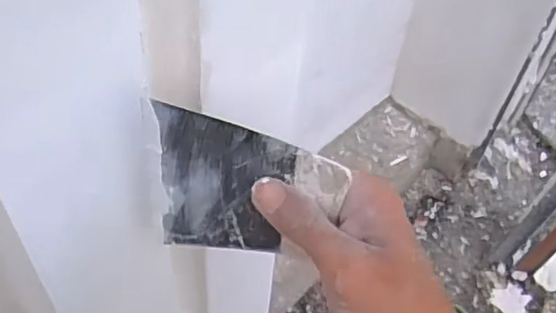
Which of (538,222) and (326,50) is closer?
(326,50)

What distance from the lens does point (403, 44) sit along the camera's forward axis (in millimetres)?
1025

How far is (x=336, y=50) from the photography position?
839 millimetres

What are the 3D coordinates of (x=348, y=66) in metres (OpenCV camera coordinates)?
(0.112, -0.143, 0.903)

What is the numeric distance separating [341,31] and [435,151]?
393 millimetres

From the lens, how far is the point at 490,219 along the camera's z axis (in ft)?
3.592

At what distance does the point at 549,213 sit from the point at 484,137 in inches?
6.79

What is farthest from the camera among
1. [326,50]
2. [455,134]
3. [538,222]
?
[455,134]

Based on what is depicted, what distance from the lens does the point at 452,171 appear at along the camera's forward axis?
1.104 metres

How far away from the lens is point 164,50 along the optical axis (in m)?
0.294

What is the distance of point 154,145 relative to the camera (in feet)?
0.905

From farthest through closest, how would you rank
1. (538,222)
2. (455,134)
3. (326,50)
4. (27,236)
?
(455,134) > (538,222) > (326,50) > (27,236)

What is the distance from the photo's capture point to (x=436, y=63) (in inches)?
39.52

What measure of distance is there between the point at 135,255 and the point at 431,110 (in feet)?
2.660

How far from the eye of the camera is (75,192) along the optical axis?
294 mm

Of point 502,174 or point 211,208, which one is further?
point 502,174

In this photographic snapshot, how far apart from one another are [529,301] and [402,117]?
1.328 ft

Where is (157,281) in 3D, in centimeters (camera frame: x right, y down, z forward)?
(-8.8, 9.2, 41.8)

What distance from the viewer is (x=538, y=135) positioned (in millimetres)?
1187

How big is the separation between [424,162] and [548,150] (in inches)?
11.19

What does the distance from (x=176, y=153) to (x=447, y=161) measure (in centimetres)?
90.7

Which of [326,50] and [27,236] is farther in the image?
[326,50]

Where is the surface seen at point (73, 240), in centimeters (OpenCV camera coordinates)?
(-11.2, 4.6, 31.1)
